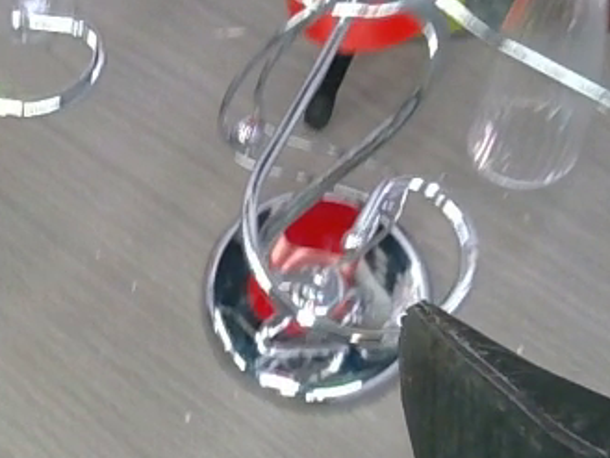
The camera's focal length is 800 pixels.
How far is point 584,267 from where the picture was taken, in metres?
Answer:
0.551 metres.
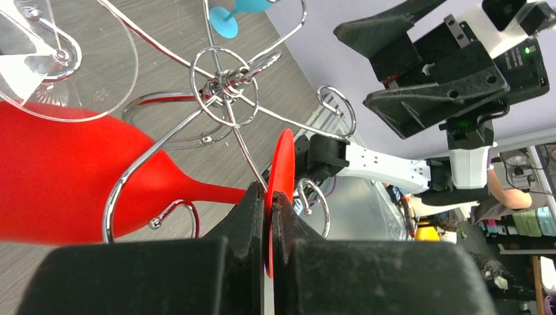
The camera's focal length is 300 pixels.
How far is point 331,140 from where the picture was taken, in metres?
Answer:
0.595 metres.
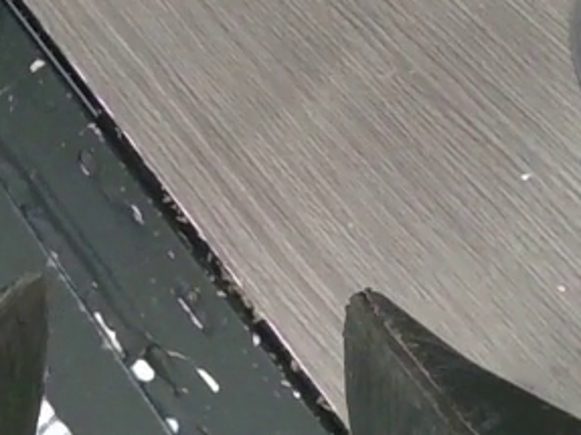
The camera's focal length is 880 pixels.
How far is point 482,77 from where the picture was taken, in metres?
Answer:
0.400 metres.
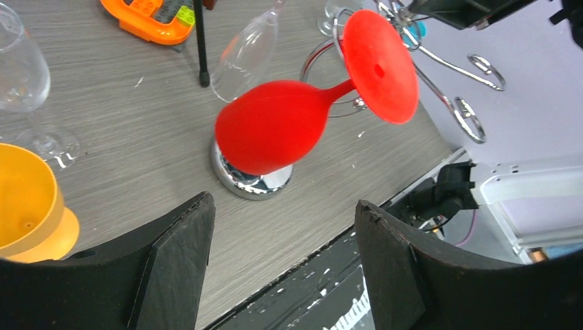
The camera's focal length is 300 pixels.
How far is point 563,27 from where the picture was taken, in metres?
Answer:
0.604 metres.
